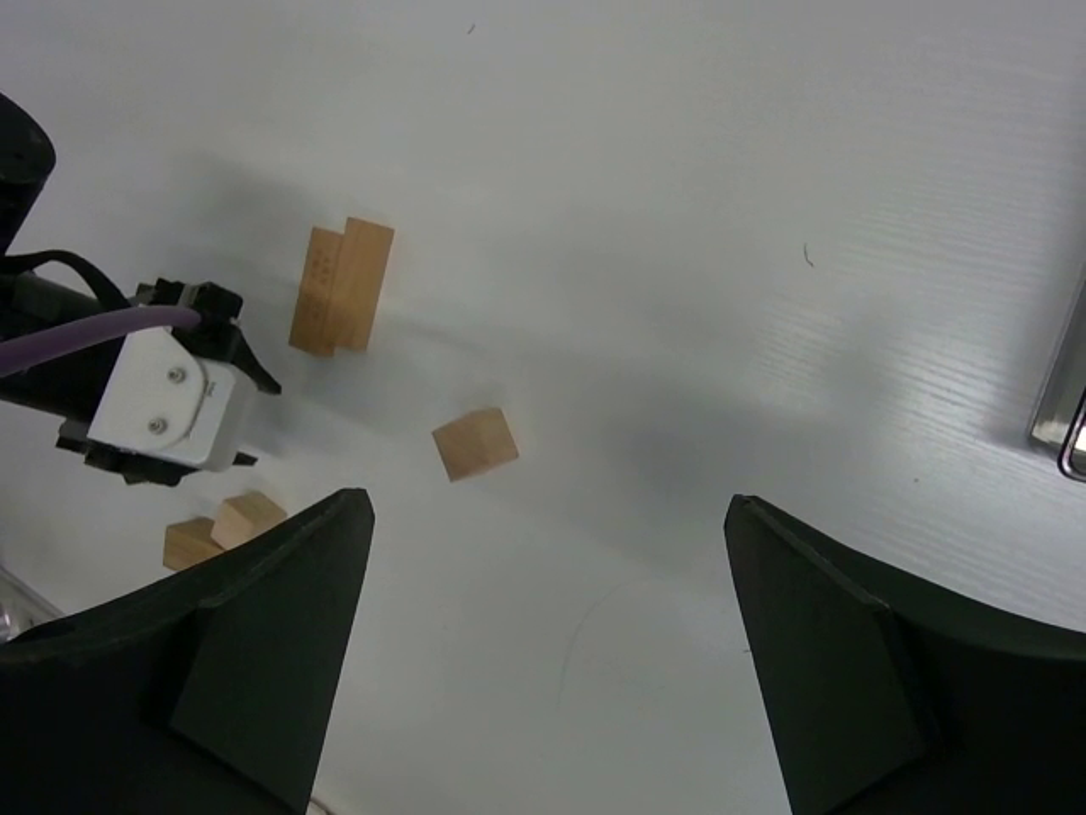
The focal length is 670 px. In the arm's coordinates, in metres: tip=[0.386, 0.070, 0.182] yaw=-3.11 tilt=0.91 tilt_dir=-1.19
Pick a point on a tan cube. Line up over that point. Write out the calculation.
Tan cube: pixel (477, 442)
Spot straight below the gripper: (707, 450)
Offset right in the picture ≈ -0.113 m
Offset up in the picture ≈ 0.004 m
Picture right, in the arm's axes = (cos(yaw), sin(yaw)) = (cos(-3.11), sin(-3.11)) = (-1.000, -0.032)
Picture up, in the arm's axes = (-sin(yaw), cos(yaw)) = (0.032, -1.000)
Move = offset right · picture right + offset up · picture up = -0.113 · (-1.000, -0.032) + 0.004 · (0.032, -1.000) = (0.113, 0.000) m
Goal = tip + move = (0.386, 0.070) + (0.113, 0.000) = (0.499, 0.070) m
Distance to move = √(0.113² + 0.000²) = 0.113 m
Lined up before moving (within 0.02 m)? 0.113 ≥ 0.02, so no
